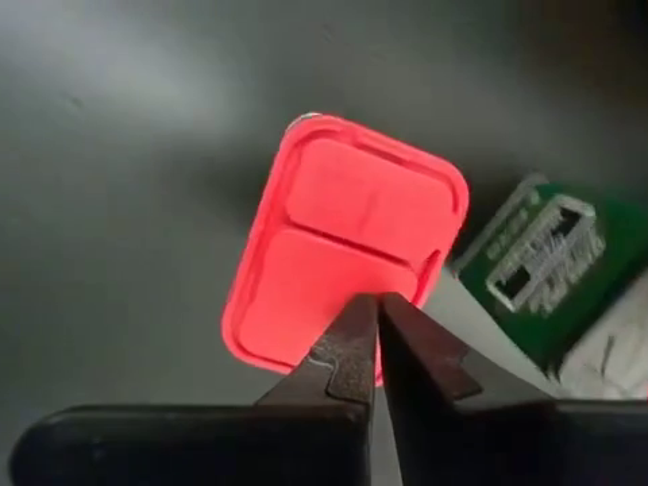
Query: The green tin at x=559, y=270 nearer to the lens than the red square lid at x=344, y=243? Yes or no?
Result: No.
